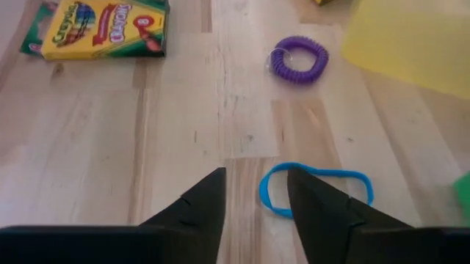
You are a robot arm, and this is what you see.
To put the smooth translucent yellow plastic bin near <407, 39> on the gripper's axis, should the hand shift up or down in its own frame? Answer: You'd move up.
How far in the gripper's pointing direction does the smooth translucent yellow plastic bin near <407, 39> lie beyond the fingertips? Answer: It's 9.4 cm.
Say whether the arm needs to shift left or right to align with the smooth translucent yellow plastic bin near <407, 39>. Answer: Right, no doubt.
